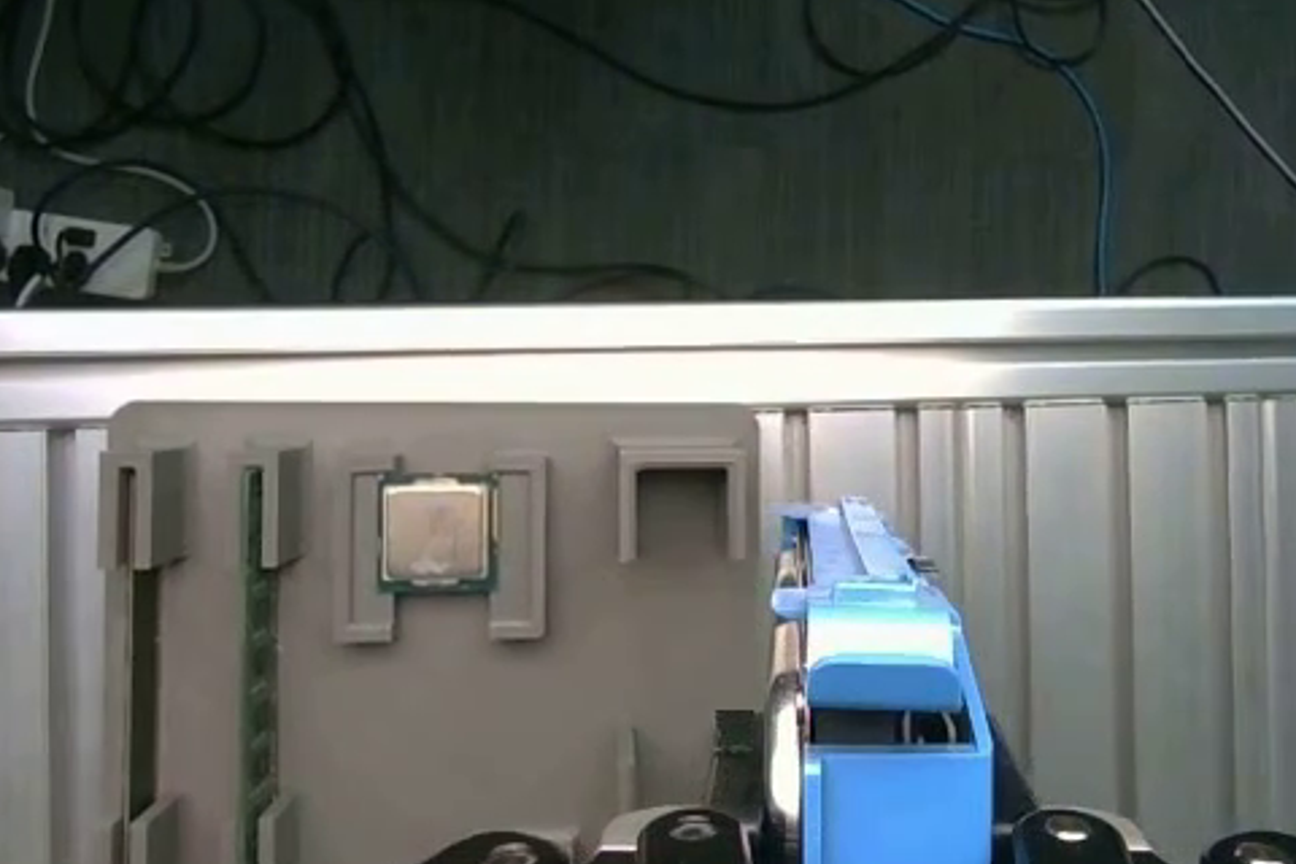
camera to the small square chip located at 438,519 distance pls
13.2 inches from the camera.

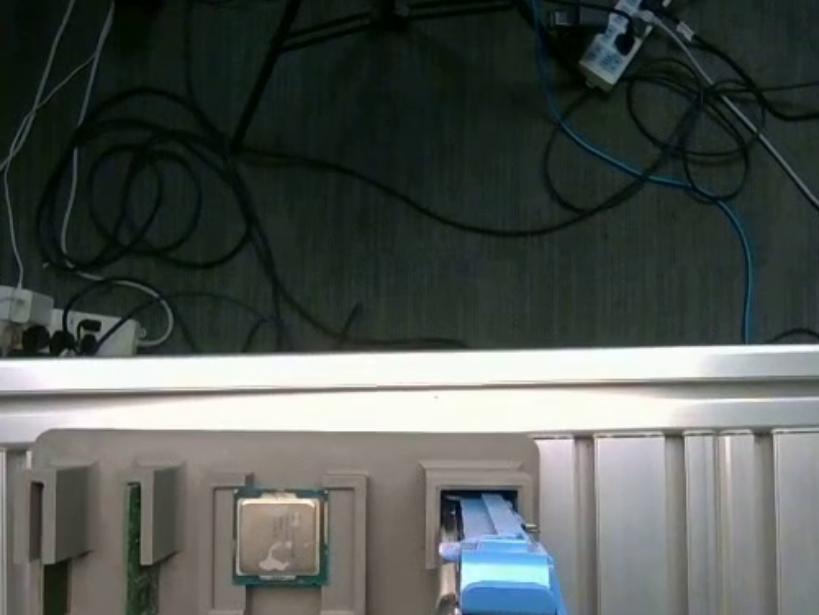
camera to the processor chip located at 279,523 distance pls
9.9 inches from the camera.

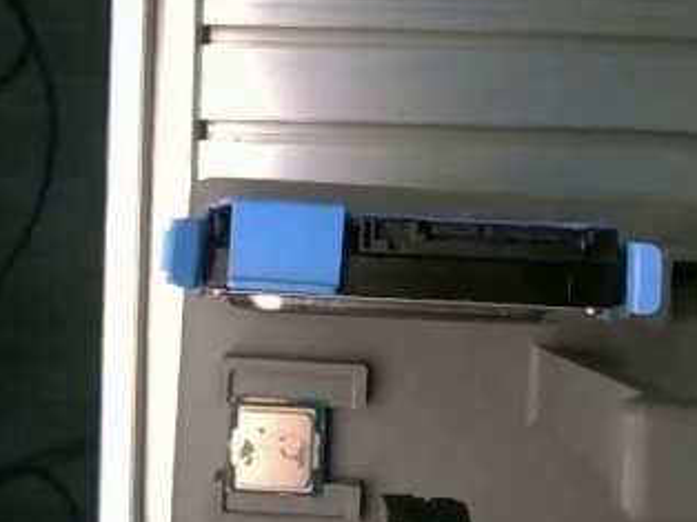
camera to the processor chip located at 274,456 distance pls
13.3 inches from the camera.

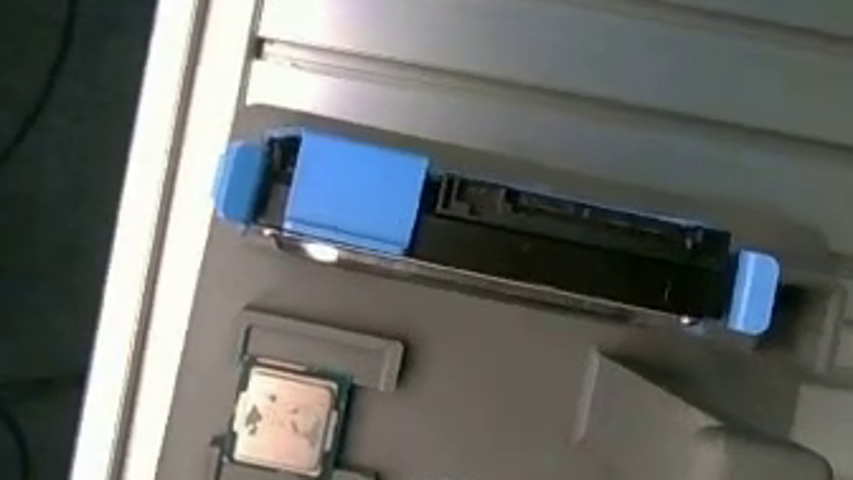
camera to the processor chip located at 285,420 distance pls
13.3 inches from the camera.

